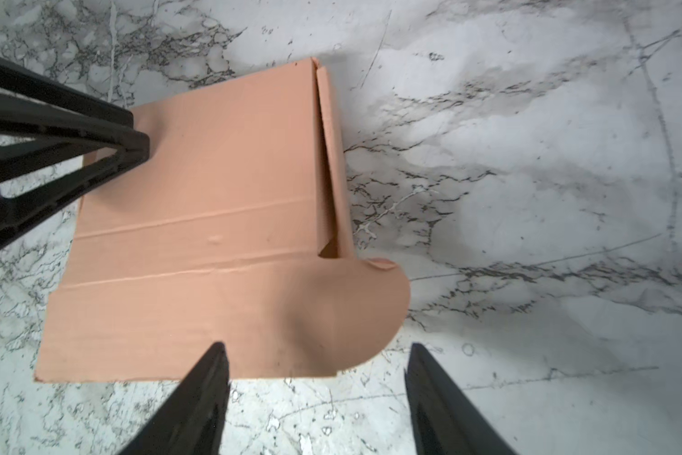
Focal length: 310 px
Is the paper box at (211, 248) less than 3.7 centimeters from the gripper's fingertips?
A) Yes B) No
B)
